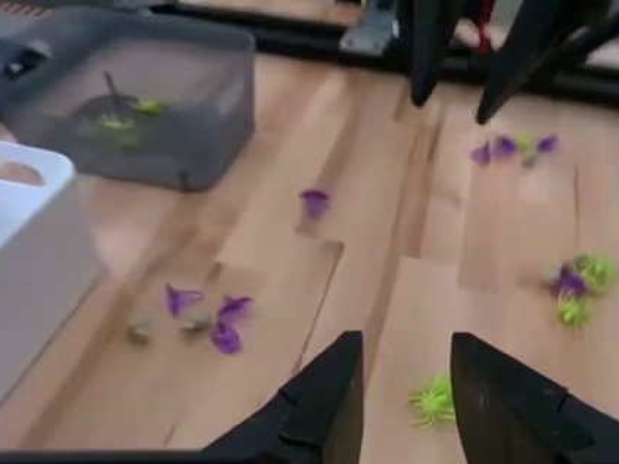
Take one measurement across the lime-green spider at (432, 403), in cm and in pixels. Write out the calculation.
Actual span ≈ 2.3 cm
Opposite edges: (428, 383), (436, 422)
Span in pixels = √((436 - 428)² + (422 - 383)²) = 40 px
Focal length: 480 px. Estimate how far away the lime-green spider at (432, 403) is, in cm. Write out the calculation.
Depth = focal length · actual span / span in pixels = 480 · 2.3 / 40 = 27.6 cm
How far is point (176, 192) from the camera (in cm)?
39.6
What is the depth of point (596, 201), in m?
0.416
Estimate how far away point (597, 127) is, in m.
0.496
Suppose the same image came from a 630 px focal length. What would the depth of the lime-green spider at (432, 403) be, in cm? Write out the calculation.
Depth = focal length · actual span / span in pixels = 630 · 2.3 / 40 = 36.2 cm
